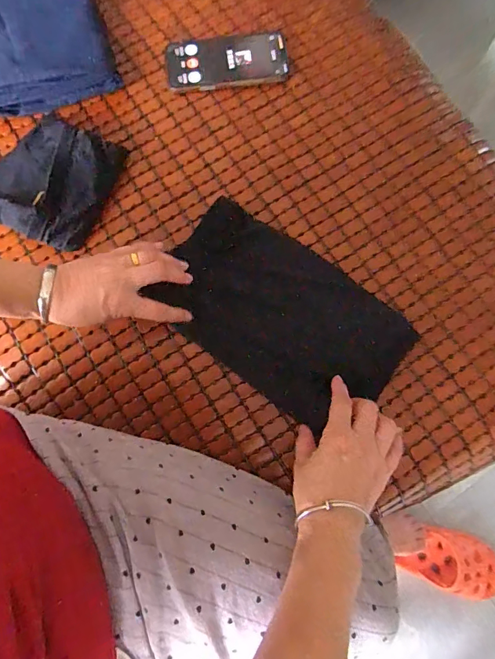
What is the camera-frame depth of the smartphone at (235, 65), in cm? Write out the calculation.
Edge pixels: (165, 68), (287, 55)
Real span across the view ≈ 16.3 cm
Span in the image = sqrt((287 - 165)^2 + (68 - 55)^2) = 123 px
Focal length ≈ 400 px
Distance from the camera = focal length * real span / span in the image = 400 * 16.3 / 123 = 53.0 cm
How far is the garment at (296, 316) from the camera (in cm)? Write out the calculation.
Edge pixels: (178, 244), (380, 393)
Real span across the view ≈ 29.0 cm
Span in the image = sqrt((380 - 178)^2 + (393 - 244)^2) = 251 px
Distance from the camera = focal length * real span / span in the image = 400 * 29.0 / 251 = 46.2 cm
